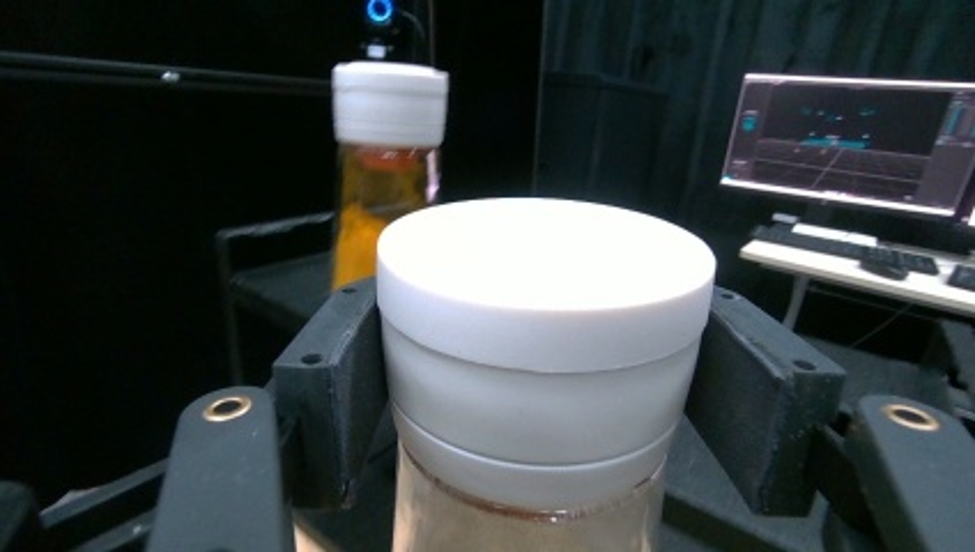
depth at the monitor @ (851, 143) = 138.8 cm
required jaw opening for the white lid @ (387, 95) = 5.2 cm
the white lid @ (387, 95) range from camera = 22.7 cm
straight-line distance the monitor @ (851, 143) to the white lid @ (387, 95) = 160.3 cm
